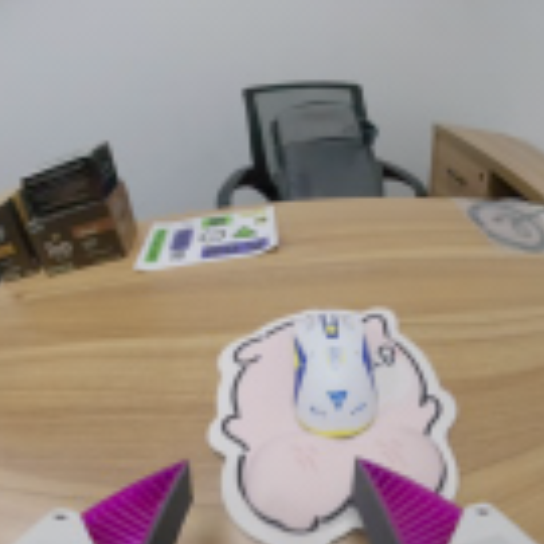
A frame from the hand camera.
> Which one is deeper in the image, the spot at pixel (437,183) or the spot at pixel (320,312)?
The spot at pixel (437,183).
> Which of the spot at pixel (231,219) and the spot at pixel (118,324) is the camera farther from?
The spot at pixel (231,219).
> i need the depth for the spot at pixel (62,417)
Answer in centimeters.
Around 27.7cm.
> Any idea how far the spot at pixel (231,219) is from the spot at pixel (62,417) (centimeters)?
Around 38.3cm.
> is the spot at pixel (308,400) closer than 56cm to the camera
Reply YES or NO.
YES.
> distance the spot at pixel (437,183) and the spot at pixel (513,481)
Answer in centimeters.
Around 132.7cm.
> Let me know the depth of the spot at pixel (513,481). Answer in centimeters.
Around 18.7cm.
